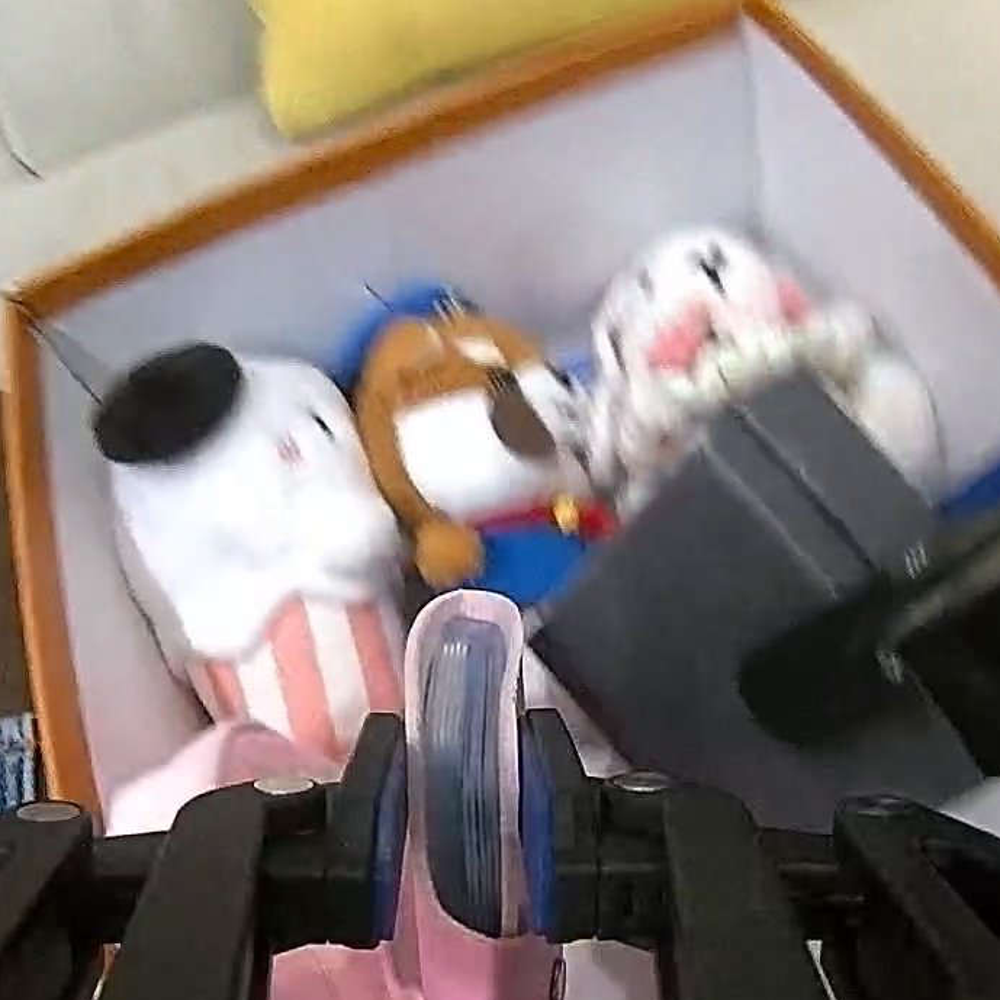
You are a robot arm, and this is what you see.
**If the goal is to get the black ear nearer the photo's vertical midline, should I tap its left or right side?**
left

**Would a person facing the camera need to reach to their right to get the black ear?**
yes

